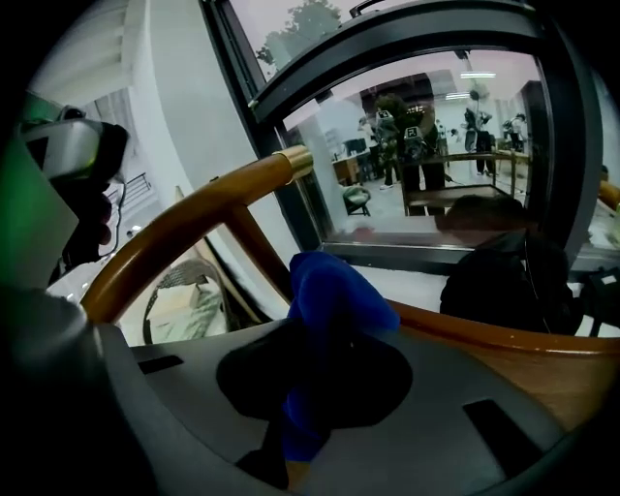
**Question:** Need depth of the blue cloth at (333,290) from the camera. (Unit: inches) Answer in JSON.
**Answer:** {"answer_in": 3.5}

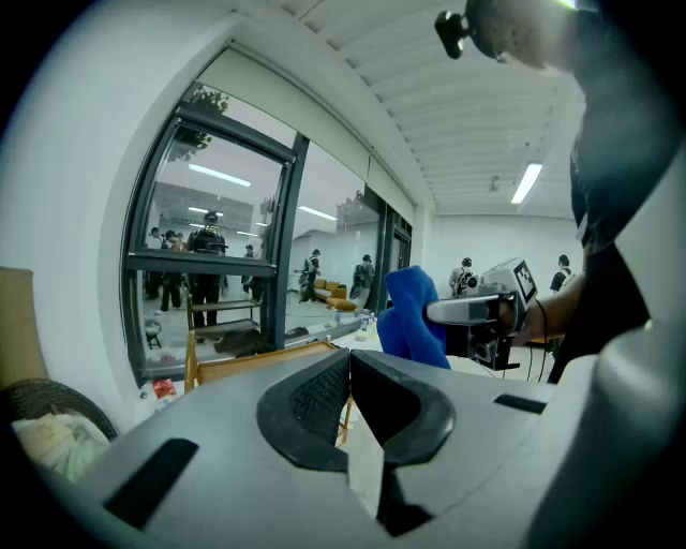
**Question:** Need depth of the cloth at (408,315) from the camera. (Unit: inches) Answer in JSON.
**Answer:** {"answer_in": 6.7}

